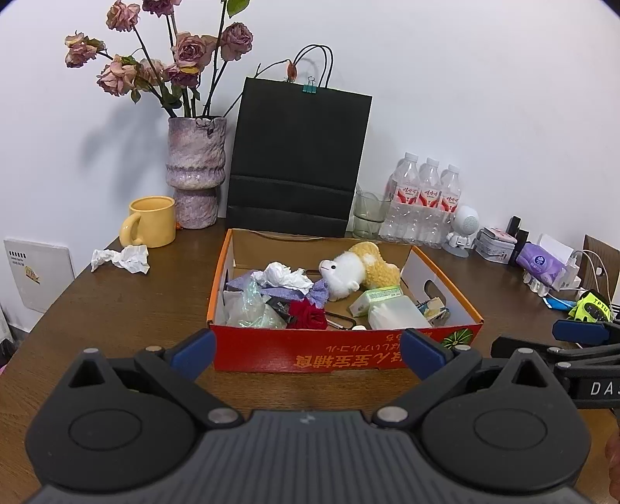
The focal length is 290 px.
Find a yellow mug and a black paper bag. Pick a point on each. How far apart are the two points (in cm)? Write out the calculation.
Yellow mug: pixel (149, 225), depth ~ 47.9 cm
Black paper bag: pixel (298, 144), depth ~ 53.8 cm
Difference in the image plane ~ 31.9 cm
Depth difference = 53.8 - 47.9 = 5.9 cm
Distance = sqrt(difference in the image plane**2 + depth difference**2) = sqrt(31.9**2 + 5.9**2) = 32.4 cm
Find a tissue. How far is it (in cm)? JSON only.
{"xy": [132, 258], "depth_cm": 43.1}
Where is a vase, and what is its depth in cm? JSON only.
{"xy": [197, 158], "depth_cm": 51.9}
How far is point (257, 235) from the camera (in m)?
0.463
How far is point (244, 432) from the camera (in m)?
0.053
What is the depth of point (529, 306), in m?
0.529
